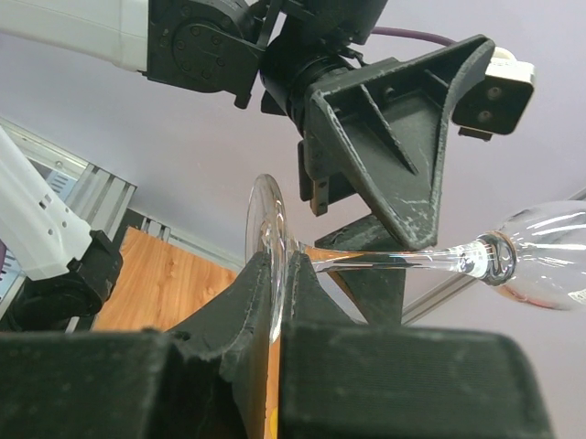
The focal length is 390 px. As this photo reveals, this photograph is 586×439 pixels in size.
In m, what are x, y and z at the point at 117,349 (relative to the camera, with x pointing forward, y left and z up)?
(0.033, 0.015, -0.011)

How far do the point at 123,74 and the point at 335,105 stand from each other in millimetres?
537

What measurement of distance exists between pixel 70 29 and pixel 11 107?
1.621 feet

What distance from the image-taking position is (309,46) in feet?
0.839

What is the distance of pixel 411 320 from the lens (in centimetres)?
101.6

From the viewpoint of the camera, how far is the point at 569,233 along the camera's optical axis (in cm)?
18.0

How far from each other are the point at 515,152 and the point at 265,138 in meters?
0.460

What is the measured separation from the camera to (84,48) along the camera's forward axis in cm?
25.5

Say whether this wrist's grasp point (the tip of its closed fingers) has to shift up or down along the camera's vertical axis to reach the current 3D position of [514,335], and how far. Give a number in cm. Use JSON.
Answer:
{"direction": "down", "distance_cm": 21.7}

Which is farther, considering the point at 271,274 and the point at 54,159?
the point at 54,159

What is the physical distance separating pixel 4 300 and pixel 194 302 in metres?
0.266

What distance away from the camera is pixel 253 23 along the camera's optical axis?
25.6cm

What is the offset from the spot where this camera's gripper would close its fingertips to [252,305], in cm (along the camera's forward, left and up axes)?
(-5.5, 0.3, -0.3)

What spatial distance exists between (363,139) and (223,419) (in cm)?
14.1

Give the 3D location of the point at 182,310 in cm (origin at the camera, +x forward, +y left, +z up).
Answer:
(63.1, 17.7, -14.6)

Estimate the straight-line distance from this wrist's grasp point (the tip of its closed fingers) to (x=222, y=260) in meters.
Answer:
0.667

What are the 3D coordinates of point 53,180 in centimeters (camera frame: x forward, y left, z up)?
(62.3, 38.4, 6.2)

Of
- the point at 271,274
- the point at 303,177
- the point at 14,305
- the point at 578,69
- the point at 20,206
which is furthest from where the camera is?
the point at 578,69

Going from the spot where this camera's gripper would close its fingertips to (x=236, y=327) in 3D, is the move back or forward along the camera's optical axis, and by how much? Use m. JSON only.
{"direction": "back", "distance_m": 0.069}

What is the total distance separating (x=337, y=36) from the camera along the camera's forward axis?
0.817 feet

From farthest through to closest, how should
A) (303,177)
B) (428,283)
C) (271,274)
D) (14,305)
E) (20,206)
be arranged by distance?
(428,283) > (14,305) > (20,206) > (303,177) > (271,274)

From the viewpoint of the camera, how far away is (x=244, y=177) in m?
0.735

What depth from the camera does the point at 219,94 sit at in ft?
2.058

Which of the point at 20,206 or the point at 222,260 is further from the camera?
the point at 222,260

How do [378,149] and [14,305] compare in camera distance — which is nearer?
[378,149]

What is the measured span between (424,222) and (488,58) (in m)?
0.107

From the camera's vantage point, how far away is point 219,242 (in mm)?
828
